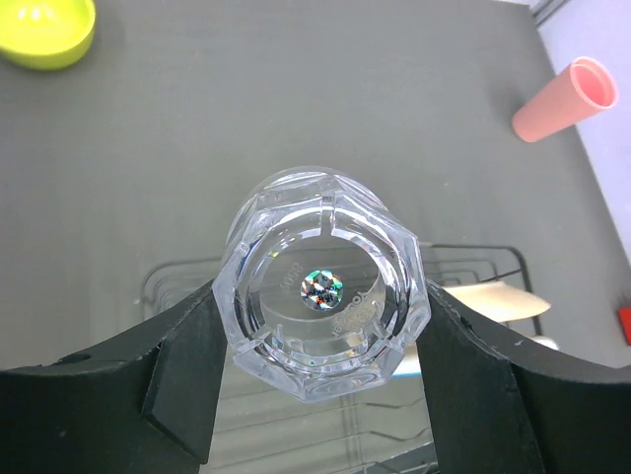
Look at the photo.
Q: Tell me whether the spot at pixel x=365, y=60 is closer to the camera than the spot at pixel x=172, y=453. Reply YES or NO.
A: NO.
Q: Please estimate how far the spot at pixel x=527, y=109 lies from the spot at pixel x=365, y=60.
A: ~28.4 cm.
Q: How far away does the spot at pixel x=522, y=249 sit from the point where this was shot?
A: ~59.5 cm.
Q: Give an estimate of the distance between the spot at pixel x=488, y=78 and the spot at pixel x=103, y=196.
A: ~64.4 cm.
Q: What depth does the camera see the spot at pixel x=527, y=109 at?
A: ~63.2 cm.
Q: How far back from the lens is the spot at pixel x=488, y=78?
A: ~68.1 cm.
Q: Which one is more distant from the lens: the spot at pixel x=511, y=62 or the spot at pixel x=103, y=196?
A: The spot at pixel x=511, y=62.
